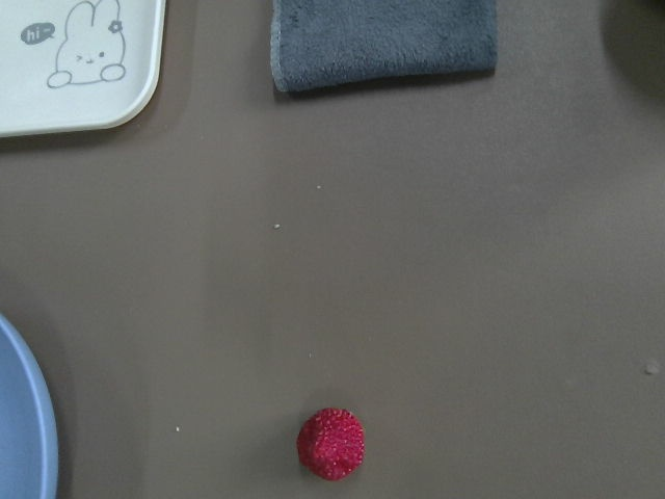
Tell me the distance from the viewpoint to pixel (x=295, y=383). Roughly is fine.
Around 250 mm
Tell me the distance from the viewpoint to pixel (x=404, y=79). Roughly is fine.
Around 266 mm
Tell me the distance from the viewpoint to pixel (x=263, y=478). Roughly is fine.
Around 246 mm
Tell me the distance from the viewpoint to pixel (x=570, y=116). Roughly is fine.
Around 242 mm
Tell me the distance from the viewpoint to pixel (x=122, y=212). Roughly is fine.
Around 293 mm
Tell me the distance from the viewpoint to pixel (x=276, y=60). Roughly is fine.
Around 267 mm
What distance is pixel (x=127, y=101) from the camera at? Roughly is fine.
Around 302 mm
